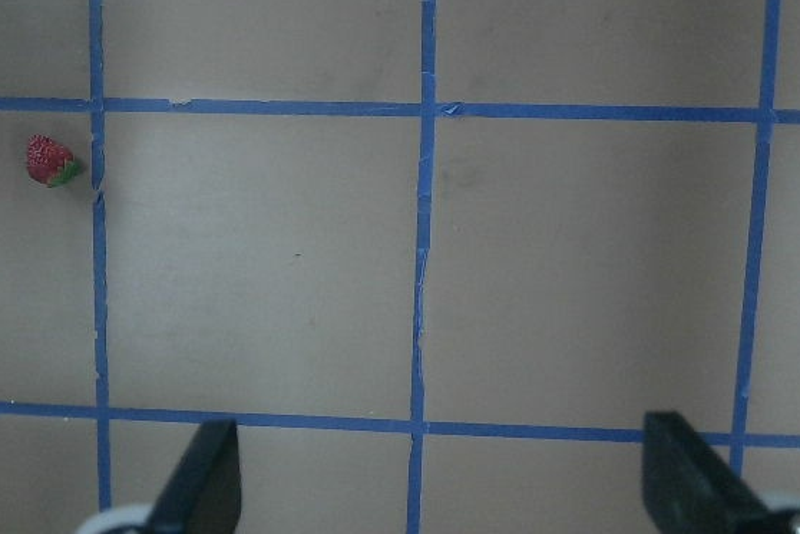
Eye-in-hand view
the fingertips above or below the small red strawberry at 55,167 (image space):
Below.
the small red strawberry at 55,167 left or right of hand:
Left.
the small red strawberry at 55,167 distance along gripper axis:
315 millimetres.
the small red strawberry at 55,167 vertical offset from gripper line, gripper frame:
Up 42 millimetres.
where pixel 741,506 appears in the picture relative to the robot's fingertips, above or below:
Below.
